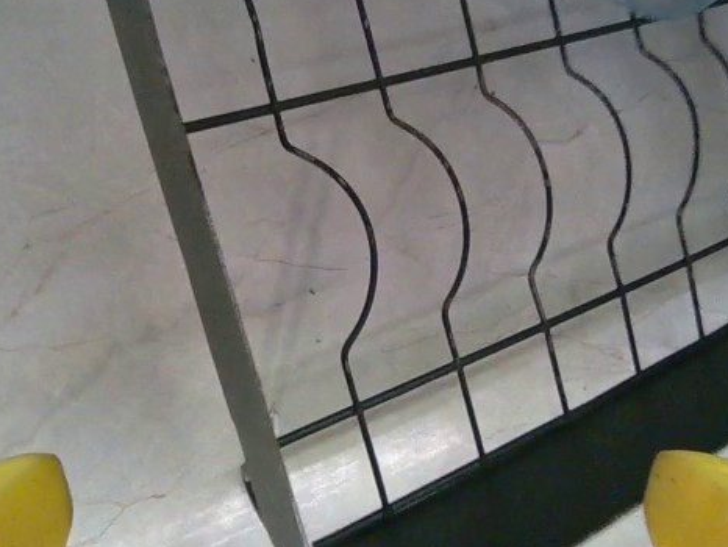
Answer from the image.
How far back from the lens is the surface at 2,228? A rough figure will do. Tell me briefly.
The camera is 162 mm from the surface at 2,228.
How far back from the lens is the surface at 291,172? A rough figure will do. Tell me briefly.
The camera is 195 mm from the surface at 291,172.
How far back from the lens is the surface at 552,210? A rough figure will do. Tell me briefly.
The camera is 238 mm from the surface at 552,210.
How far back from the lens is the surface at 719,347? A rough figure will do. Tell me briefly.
The camera is 251 mm from the surface at 719,347.
